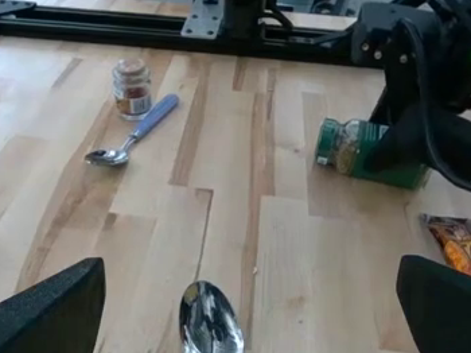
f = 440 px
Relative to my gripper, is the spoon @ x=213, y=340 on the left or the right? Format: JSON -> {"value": "left"}
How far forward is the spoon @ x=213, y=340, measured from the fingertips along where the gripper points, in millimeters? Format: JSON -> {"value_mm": 133}
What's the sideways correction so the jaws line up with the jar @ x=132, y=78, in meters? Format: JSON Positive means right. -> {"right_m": -0.096}
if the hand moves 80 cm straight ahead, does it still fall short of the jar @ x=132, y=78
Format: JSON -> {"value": false}
